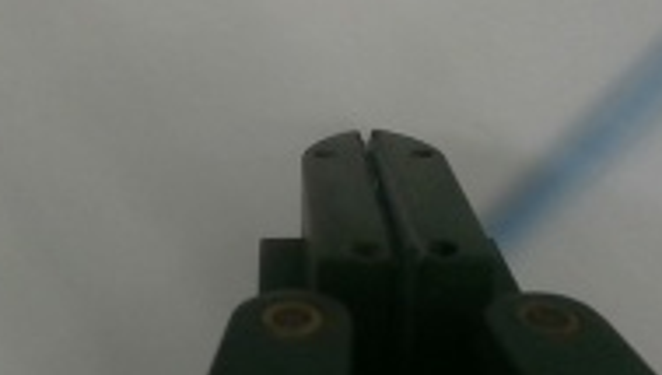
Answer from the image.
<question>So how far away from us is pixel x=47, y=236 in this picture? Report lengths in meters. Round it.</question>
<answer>Around 0.13 meters</answer>
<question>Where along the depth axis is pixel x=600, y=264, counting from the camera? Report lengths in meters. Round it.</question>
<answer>Around 0.11 meters</answer>
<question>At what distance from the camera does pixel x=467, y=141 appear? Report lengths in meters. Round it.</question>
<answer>Around 0.11 meters</answer>
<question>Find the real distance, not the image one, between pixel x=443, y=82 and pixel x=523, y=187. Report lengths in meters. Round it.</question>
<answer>Around 0.02 meters</answer>
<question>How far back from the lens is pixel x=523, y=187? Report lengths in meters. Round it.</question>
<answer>Around 0.11 meters</answer>
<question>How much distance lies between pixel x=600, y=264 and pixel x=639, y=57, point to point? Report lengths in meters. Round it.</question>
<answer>Around 0.03 meters</answer>
